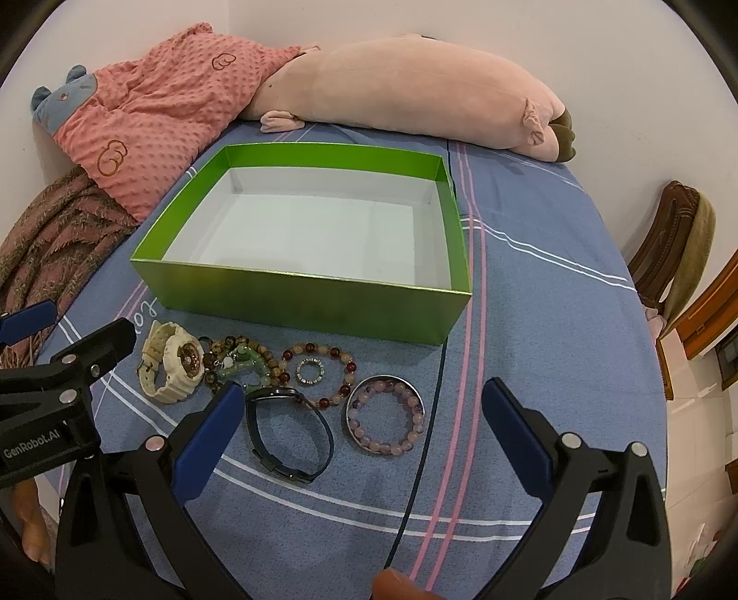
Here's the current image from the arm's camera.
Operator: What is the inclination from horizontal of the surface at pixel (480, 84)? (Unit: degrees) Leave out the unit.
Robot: 57
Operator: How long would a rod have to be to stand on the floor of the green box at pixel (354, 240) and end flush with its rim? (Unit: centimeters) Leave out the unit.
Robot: 7.0
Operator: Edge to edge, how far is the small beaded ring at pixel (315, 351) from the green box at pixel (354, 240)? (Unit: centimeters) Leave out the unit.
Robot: 1.0
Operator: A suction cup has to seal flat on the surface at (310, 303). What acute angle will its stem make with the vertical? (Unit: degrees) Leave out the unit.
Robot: 89
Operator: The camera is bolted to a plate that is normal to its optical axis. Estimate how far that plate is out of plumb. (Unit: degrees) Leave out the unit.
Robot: 55
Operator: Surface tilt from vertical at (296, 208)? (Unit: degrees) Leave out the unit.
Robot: 89
